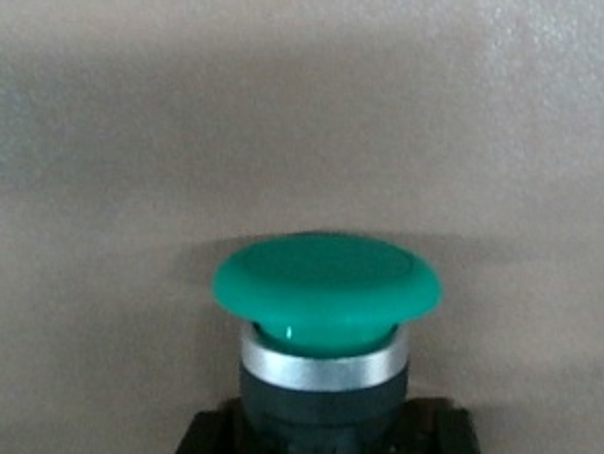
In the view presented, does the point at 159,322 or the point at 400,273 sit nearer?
the point at 400,273

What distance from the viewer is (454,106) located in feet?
0.485

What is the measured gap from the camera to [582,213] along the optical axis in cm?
15.0

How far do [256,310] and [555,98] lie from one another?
0.069 metres

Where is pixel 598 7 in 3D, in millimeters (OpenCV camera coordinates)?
(56, -41, 142)

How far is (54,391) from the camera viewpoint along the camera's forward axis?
165mm

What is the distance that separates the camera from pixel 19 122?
0.155 meters

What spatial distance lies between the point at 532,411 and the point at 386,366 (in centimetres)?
4.5

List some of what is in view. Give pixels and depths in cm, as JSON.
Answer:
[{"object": "green-capped button", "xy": [322, 289], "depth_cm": 12.7}]

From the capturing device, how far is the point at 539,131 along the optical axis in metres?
0.148

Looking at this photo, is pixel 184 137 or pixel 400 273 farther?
pixel 184 137

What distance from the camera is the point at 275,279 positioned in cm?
13.0

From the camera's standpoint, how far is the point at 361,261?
0.137 m

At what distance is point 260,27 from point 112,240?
50mm

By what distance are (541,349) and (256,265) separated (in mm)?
61

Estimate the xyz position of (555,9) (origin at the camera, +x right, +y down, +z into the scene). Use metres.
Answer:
(0.047, -0.041, 0.143)

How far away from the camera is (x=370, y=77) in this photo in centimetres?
14.8
